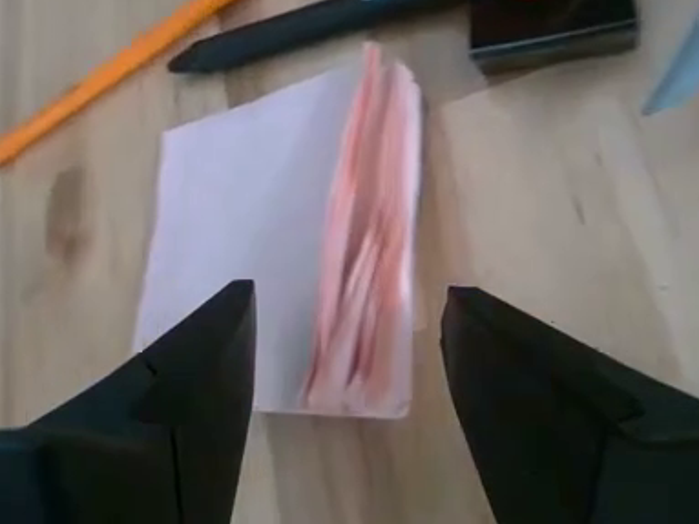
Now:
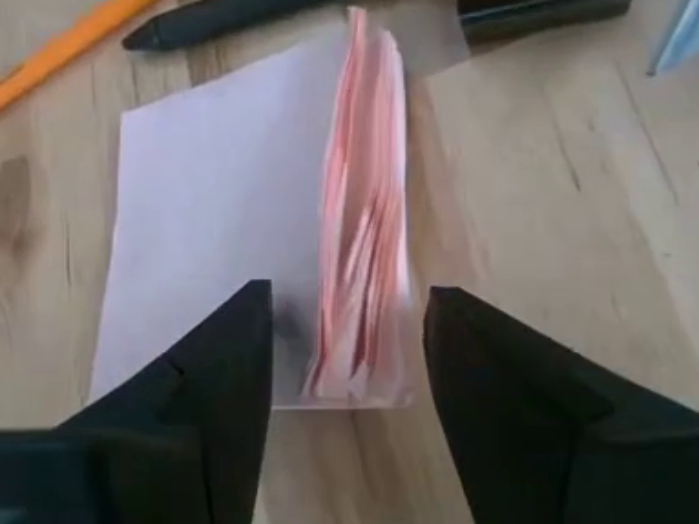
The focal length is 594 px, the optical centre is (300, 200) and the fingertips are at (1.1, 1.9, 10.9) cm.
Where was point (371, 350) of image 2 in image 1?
[367, 362]
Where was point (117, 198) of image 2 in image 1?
[157, 210]
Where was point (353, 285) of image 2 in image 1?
[353, 299]
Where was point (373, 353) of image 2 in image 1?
[369, 364]
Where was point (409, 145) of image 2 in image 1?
[423, 169]
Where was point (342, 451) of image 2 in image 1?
[346, 456]
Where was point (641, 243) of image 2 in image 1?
[641, 276]
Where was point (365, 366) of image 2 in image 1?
[361, 376]
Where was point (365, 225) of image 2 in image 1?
[369, 244]
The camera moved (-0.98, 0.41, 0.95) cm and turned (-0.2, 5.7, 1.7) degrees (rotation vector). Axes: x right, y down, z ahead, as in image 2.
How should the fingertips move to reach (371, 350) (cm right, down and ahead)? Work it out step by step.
In image 1: (367, 362)
Lens distortion: small
With the camera's turn undone = (367, 362) rotated by (0.2, -5.7, -1.7) degrees = (312, 358)
Disparity in x = 312 − 371 = -59 px
Pixels from centre = 312 − 300 = 12 px
Depth = (focal length × move right − pixels from centre × move ahead) ÷ disparity = (594 × (-0.98) − 12 × 0.95) ÷ (-59) = (-582.12 − 11.4) ÷ (-59) = -593.52 ÷ (-59) = 10.1 cm
Right of the camera = (x − centre x) × depth ÷ focal length = (371 − 300) × 10.1 ÷ 594 = 1.2 cm
Down from the camera = (y − centre y) × depth ÷ focal length = (350 − 200) × 10.1 ÷ 594 = 2.6 cm
From the fingertips = (right, down, depth) − fingertips = (1.2, 2.6, 10.1) − (1.1, 1.9, 10.9) = (0.1, 0.7, -0.8) cm
Between the fingers? yes
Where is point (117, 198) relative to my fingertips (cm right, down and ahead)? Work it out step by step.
In image 1: (157, 210)
Lens distortion: small
With the camera's turn undone = (157, 210) rotated by (0.2, -5.7, -1.7) degrees = (93, 213)
Disparity in x = 93 − 117 = -24 px
Pixels from centre = 93 − 300 = -207 px
Depth = (focal length × move right − pixels from centre × move ahead) ÷ disparity = (594 × (-0.98) − (-207) × 0.95) ÷ (-24) = (-582.12 − (-196.65)) ÷ (-24) = -385.47 ÷ (-24) = 16.1 cm
Right of the camera = (x − centre x) × depth ÷ focal length = (117 − 300) × 16.1 ÷ 594 = -5.0 cm
Down from the camera = (y − centre y) × depth ÷ focal length = (198 − 200) × 16.1 ÷ 594 = -0.1 cm
From the fingertips = (right, down, depth) − fingertips = (-5.0, -0.1, 16.1) − (1.1, 1.9, 10.9) = (-6.1, -2.0, 5.2) cm
Between the fingers? no
